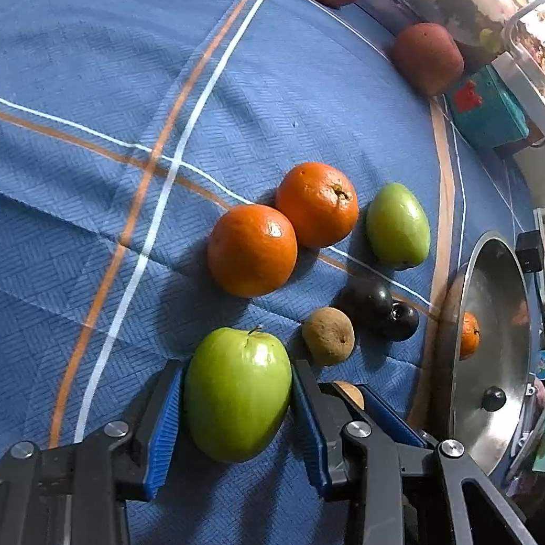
[request] Once the picture is given a quarter turn to the left, is the green fruit seen at <398, 220> positioned higher or lower than the orange seen at <252, 244>?
[reply] Higher.
[request] To help someone find the orange seen at <252, 244>, should I tell them to look right of the green fruit seen at <398, 220> in the image?
[reply] No.
[request] If the image is read out row by row starting from the top, is the green fruit seen at <398, 220> reached after the large green apple seen at <237, 384>?
[reply] No.
